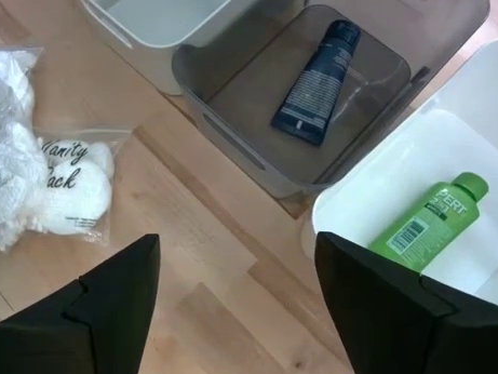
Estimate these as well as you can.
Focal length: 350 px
If the image were spun half a turn in its own plane, would the black tube lie to the right or left of the green bottle seen at 435,221?

right

Measuring the gap starting at the green bottle seen at 435,221 and ending at the gripper, which direction would the ruler point, from the camera's view, left or right?

left

From the camera's perspective, should a hand pushing the black tube sideways away from the gripper start on its right or left side?

left

